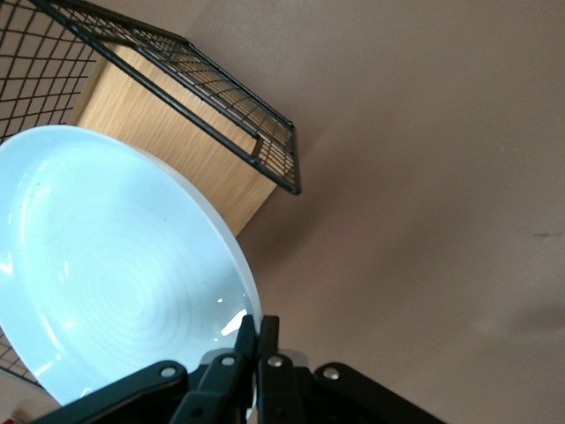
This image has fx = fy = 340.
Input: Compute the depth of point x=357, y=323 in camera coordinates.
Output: About 0.509 metres.
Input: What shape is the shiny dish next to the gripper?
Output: Round
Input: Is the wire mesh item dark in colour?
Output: Yes, the wire mesh is black.
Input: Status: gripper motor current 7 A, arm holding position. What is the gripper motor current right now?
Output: 7 A
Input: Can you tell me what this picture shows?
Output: A black gripper is at the rim of a shiny, pale blue-white round dish, with a black wire mesh basket and a light wood-grain surface behind it, against a plain brownish background.
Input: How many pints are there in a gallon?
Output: 8 pints
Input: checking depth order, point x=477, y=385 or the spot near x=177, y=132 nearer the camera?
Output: The spot near x=177, y=132.
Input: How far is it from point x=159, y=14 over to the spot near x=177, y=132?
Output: About 0.195 metres.
